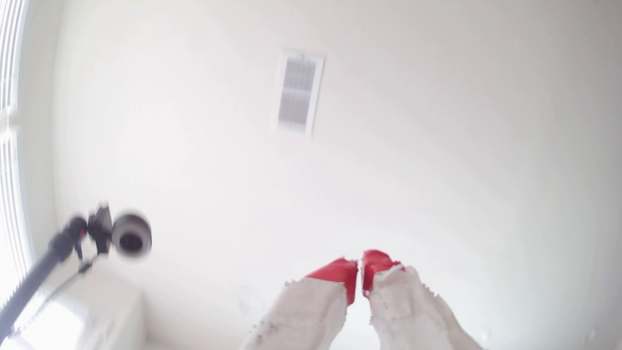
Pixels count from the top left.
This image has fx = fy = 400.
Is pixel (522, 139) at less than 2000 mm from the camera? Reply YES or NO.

YES

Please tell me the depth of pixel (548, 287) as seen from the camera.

~995 mm

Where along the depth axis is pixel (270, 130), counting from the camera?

~948 mm

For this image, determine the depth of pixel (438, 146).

~911 mm

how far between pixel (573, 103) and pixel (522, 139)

~191 mm

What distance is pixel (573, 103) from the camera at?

~820 mm

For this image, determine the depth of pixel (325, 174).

~968 mm

